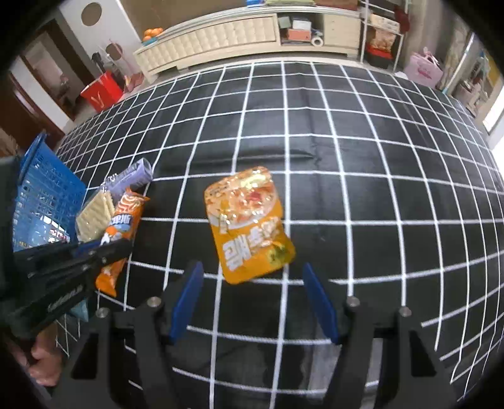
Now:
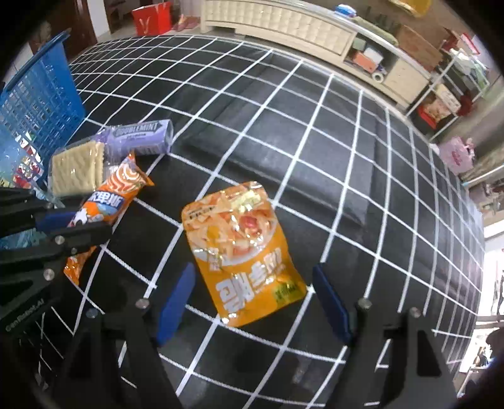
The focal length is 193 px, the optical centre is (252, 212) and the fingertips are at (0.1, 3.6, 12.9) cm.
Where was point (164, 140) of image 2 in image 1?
[145, 172]
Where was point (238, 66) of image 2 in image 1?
[180, 98]
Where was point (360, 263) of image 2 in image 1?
[326, 185]
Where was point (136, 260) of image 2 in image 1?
[152, 257]
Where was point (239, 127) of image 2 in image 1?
[193, 139]
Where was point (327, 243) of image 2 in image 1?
[286, 182]
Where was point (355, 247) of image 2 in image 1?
[315, 174]
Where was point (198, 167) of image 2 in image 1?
[174, 178]
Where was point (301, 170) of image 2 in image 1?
[245, 143]
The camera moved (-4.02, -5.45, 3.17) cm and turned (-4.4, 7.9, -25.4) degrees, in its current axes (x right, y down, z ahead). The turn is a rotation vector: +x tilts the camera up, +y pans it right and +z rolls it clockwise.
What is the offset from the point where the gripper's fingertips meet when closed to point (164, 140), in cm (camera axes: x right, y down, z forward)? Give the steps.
In image 1: (145, 172)
Lens distortion: too large to triangulate
Depth by eye ≈ 13.6 cm
Right of the camera ≈ -7.1 cm
Down from the camera ≈ -5.7 cm
Offset = (right, down, depth) − fingertips = (-7.1, -5.7, 13.6) − (0.1, 3.6, 12.9) = (-7.2, -9.3, 0.7) cm
Between the fingers? no
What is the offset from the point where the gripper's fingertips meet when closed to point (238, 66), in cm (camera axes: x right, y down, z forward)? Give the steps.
In image 1: (180, 98)
Lens distortion: too large to triangulate
Depth by eye ≈ 20.6 cm
Right of the camera ≈ -1.8 cm
Down from the camera ≈ -19.7 cm
Offset = (right, down, depth) − fingertips = (-1.8, -19.7, 20.6) − (0.1, 3.6, 12.9) = (-1.9, -23.3, 7.7) cm
Between the fingers? no
